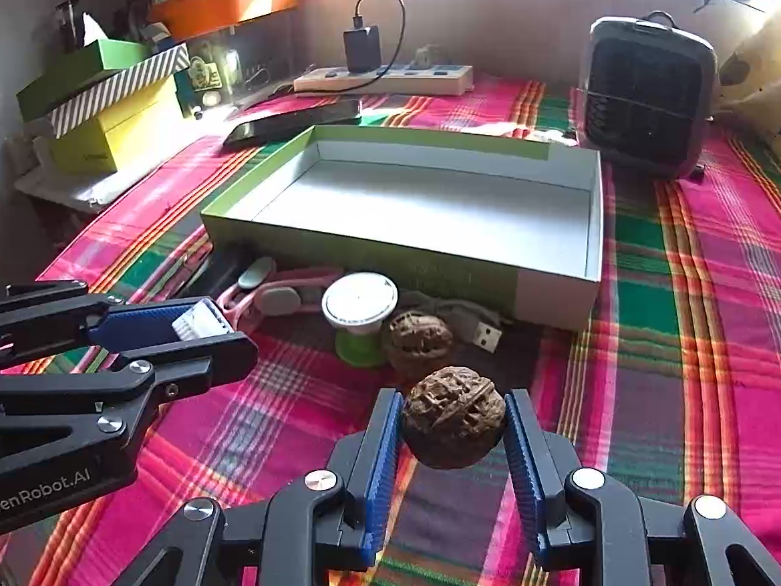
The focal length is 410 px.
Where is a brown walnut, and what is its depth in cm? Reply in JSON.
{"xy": [453, 425], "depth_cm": 10.5}
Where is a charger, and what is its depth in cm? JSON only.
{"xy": [361, 50], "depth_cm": 48.6}
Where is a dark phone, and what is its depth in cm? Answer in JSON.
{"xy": [295, 120], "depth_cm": 41.4}
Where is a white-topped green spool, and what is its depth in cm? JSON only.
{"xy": [361, 318], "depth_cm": 17.0}
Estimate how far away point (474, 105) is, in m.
0.449
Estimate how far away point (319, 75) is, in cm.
52.5
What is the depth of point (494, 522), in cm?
13.7
